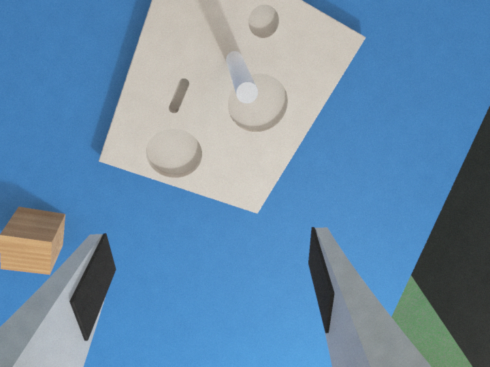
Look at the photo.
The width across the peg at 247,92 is 11 mm.
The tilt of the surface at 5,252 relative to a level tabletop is 0°.
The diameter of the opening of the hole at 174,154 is 40 mm.
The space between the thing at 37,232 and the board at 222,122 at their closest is 63 mm.
